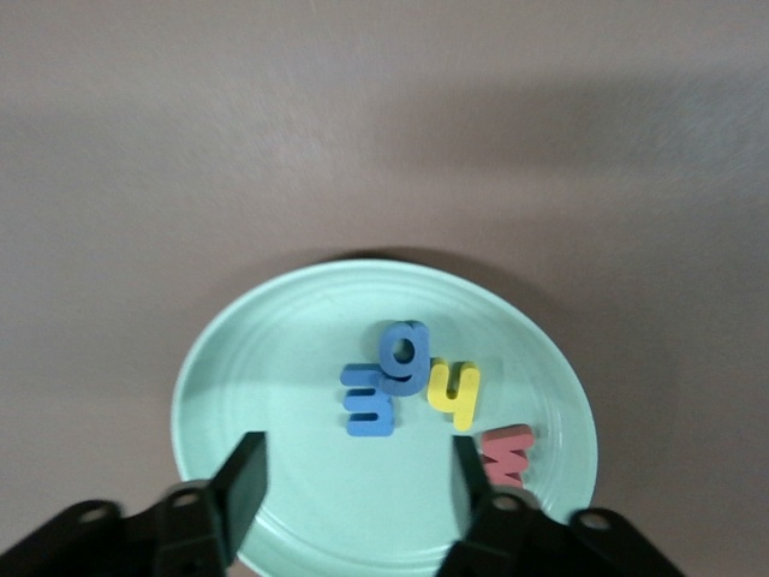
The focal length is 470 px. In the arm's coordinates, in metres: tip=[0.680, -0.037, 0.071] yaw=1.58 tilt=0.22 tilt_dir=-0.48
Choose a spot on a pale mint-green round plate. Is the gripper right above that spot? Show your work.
Pale mint-green round plate: at (356, 505)
Going straight down, the gripper lands at: (379, 390)
Error right in the picture ≈ -0.016 m
Error up in the picture ≈ -0.076 m
Picture right, in the arm's axes = (cos(yaw), sin(yaw)) = (cos(1.58), sin(1.58)) = (-0.009, 1.000)
Picture up, in the arm's axes = (-sin(yaw), cos(yaw)) = (-1.000, -0.009)
Move = error right × picture right + error up × picture up = -0.016 × (-0.009, 1.000) + (-0.076) × (-1.000, -0.009) = (0.076, -0.015) m
New position = tip + move = (0.680, -0.037) + (0.076, -0.015) = (0.756, -0.052) m
Distance to move = √(0.076² + (-0.015)²) = 0.077 m
Lined up (within 0.02 m)? 0.077 ≥ 0.02, so no
